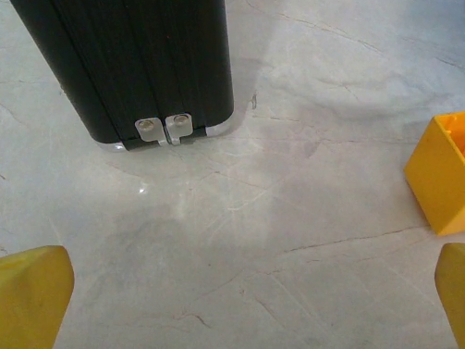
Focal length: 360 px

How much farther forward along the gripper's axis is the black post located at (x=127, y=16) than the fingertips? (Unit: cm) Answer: 4.6
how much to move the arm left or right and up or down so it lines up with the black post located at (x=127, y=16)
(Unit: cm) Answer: left by 3.8 and up by 5.5
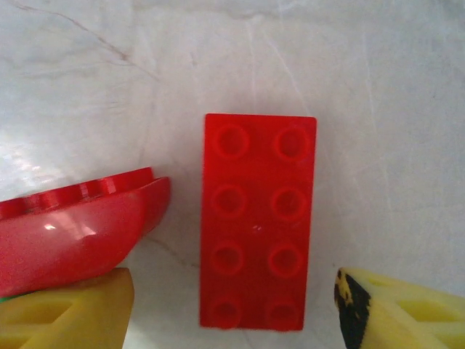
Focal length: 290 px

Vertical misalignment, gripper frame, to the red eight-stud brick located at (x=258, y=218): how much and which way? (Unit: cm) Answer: up by 2.6
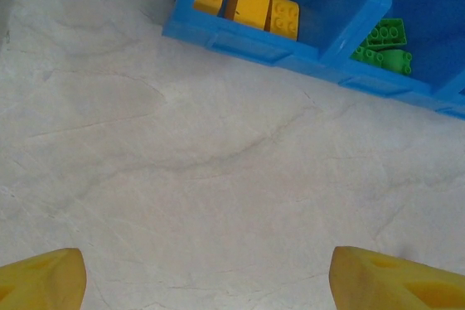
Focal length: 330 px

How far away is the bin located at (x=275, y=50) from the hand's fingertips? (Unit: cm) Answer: 23.9
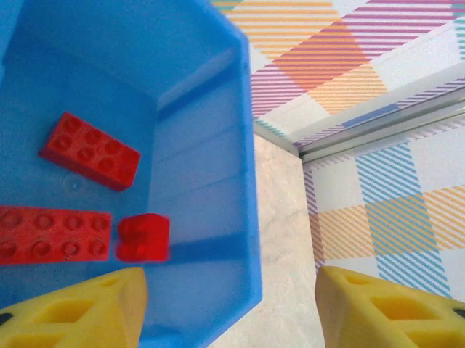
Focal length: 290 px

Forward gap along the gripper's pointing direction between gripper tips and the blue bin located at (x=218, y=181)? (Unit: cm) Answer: 11.2
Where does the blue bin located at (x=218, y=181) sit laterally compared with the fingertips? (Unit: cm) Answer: left by 0.8
